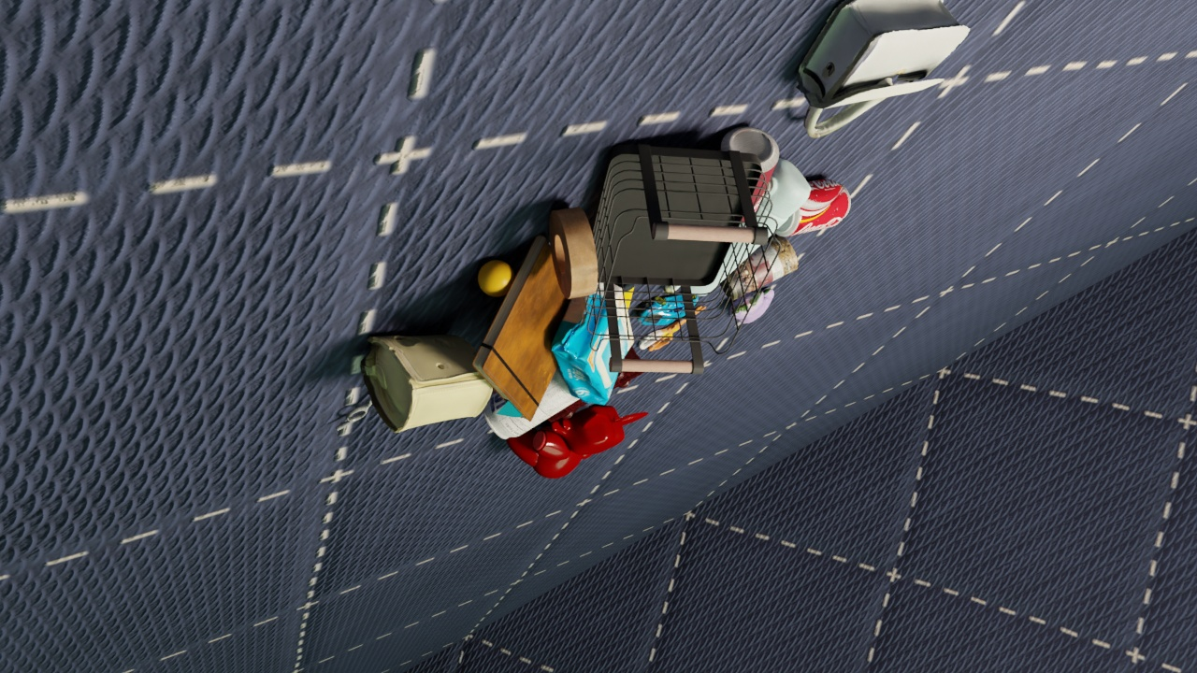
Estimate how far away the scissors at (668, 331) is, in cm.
135.3
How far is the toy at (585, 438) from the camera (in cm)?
141.8
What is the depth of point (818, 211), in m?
1.082
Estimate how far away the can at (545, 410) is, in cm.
124.4
